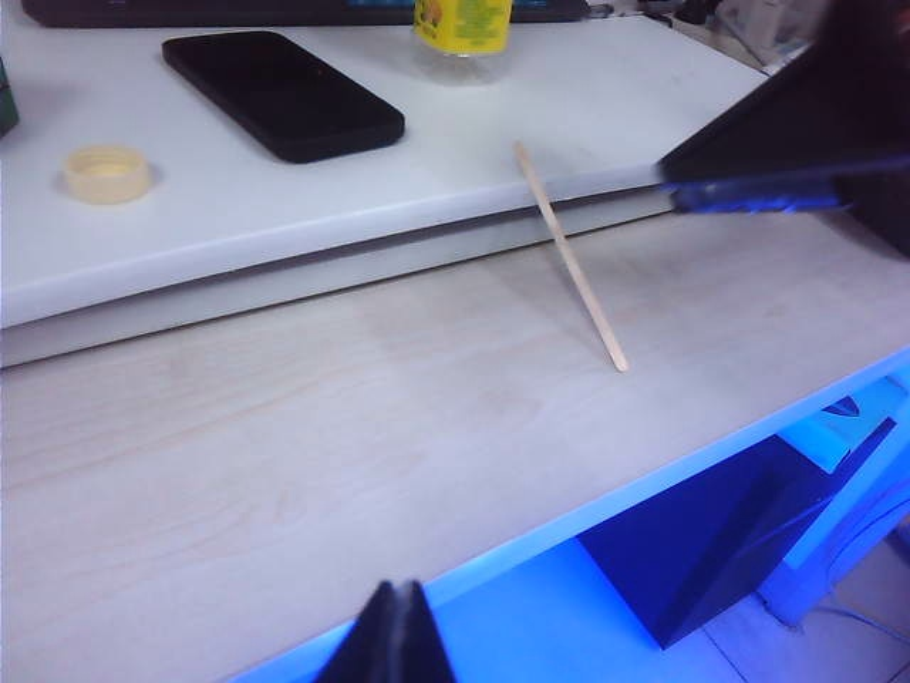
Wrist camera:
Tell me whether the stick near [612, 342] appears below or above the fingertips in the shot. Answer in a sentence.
The stick near [612, 342] appears above the fingertips in the shot.
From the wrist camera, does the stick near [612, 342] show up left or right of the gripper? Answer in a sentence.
With respect to the fingers, the stick near [612, 342] is located on the right.
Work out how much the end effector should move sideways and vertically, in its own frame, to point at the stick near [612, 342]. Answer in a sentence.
To line the gripper up with the stick near [612, 342] in its own frame, it should move 8.6 centimeters to the right and 9.1 centimeters down.
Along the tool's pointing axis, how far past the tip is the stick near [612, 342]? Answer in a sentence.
The gripper's remaining advance to be level with the stick near [612, 342] is 24.4 centimeters.
